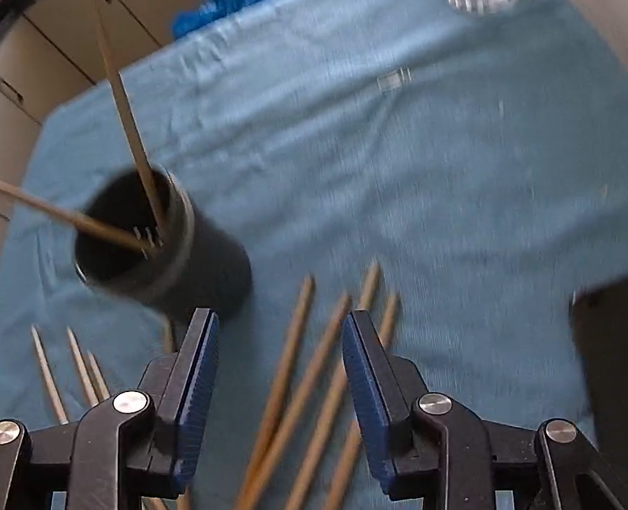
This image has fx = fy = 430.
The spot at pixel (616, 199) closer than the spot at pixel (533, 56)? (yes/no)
Yes

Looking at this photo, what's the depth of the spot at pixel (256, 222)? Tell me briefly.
I'd say 326 mm.

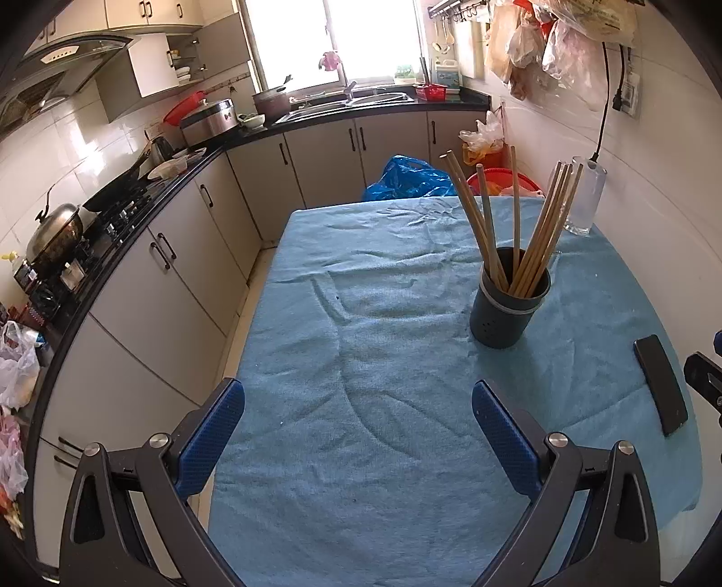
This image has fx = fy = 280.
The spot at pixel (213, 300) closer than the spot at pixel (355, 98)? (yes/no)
Yes

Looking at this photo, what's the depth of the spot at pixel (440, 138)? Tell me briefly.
I'd say 1228 mm.

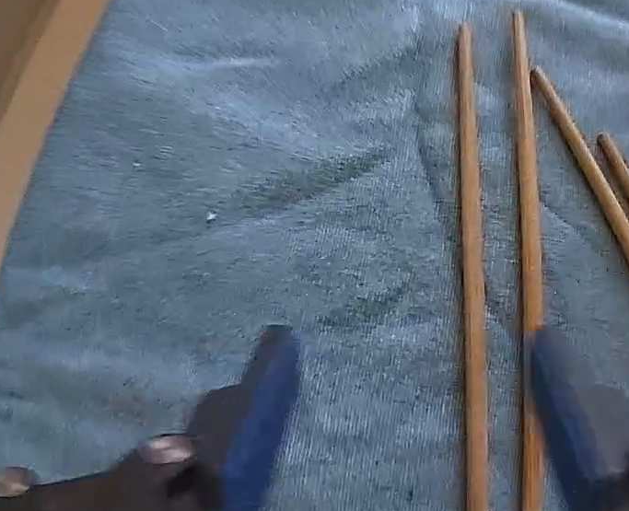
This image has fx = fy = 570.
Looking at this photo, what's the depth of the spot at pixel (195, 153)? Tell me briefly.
I'd say 212 mm.

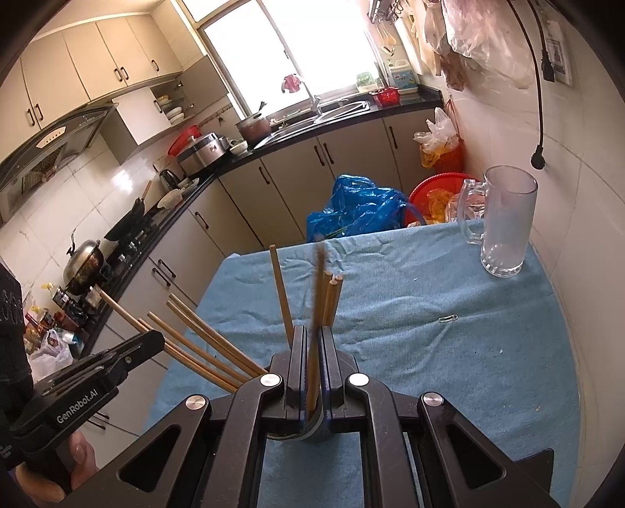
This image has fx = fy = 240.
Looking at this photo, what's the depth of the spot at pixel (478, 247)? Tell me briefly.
I'd say 341 mm.

